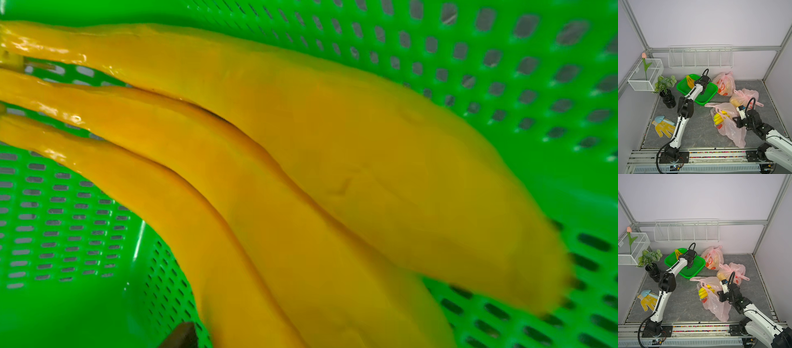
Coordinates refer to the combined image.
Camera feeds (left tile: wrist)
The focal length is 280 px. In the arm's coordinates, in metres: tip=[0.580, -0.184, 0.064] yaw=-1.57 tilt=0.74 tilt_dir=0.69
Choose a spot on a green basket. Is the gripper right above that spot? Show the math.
Green basket: at (525, 66)
Where the gripper would land: (282, 338)
Offset right in the picture ≈ 0.072 m
Offset up in the picture ≈ 0.078 m
Picture right, in the arm's axes = (cos(yaw), sin(yaw)) = (cos(-1.57), sin(-1.57)) = (0.001, -1.000)
Picture up, in the arm's axes = (-sin(yaw), cos(yaw)) = (1.000, 0.001)
Move = offset right × picture right + offset up × picture up = 0.072 × (0.001, -1.000) + 0.078 × (1.000, 0.001) = (0.078, -0.072) m
Goal = tip + move = (0.580, -0.184) + (0.078, -0.072) = (0.658, -0.256) m
Length of the move = √(0.078² + (-0.072)²) = 0.106 m
Lined up (within 0.02 m)? 0.106 ≥ 0.02, so no
